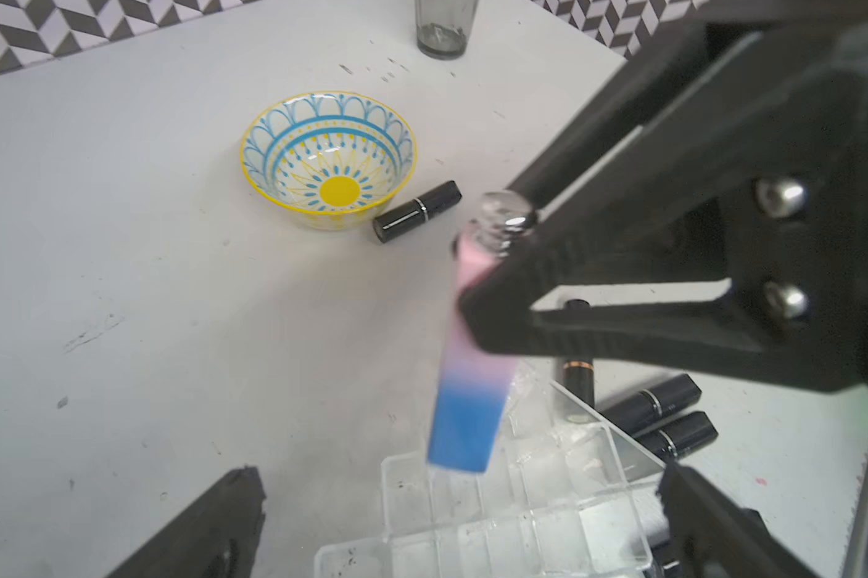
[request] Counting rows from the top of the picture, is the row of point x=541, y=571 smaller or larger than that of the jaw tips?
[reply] larger
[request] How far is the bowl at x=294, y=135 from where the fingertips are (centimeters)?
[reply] 28.7 cm
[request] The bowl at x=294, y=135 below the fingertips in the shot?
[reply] no
